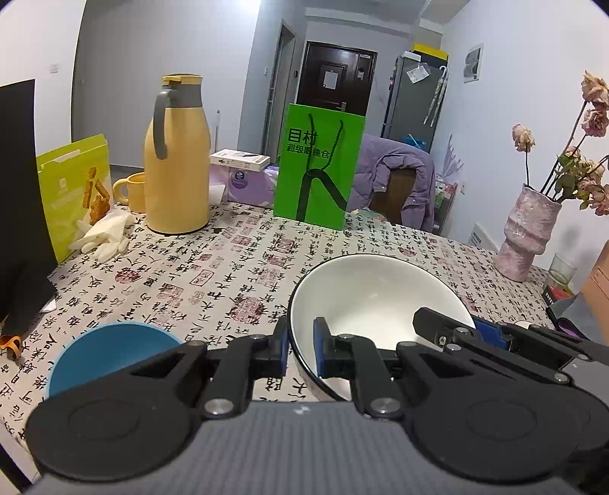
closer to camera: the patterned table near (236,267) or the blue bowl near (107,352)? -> blue bowl
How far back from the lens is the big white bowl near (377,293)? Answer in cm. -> 20.2
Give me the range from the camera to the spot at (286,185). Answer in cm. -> 67.0
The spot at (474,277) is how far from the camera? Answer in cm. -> 60.4
